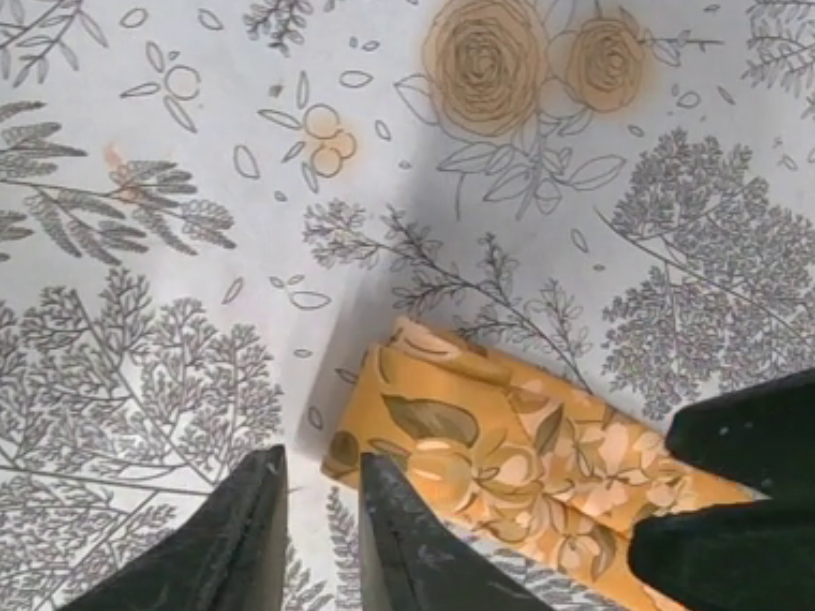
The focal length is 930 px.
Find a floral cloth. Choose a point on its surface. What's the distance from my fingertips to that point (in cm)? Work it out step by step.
Where the fingertips would meet: at (314, 471), depth: about 14.9 cm
Floral cloth: at (472, 446), depth: about 22.8 cm
Ahead = object depth - fingertip depth = 22.8 - 14.9 = 7.9 cm
Right of the fingertips: about 3.8 cm
Down from the fingertips: about 0.4 cm
Straight-line distance = sqrt(ahead^2 + right^2 + down^2) = sqrt(7.9^2 + 3.8^2 + 0.4^2) = 8.8 cm
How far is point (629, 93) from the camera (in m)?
0.271
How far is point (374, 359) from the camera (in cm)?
23.1
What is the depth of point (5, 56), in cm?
20.1
